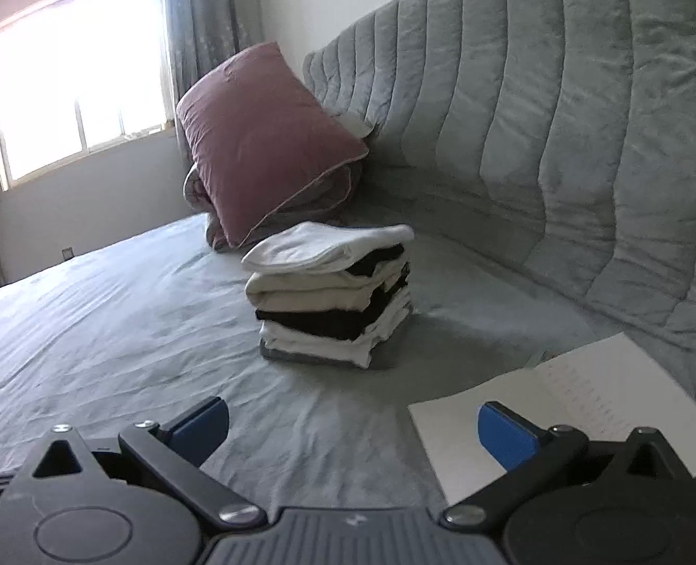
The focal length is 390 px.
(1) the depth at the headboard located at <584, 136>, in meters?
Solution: 0.473
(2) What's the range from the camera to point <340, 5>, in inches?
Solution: 49.8
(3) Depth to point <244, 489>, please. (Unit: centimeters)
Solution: 33.7
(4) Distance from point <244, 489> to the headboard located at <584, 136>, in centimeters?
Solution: 64.3
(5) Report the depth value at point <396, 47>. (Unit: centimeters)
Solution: 93.7
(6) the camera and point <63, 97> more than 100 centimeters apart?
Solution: yes
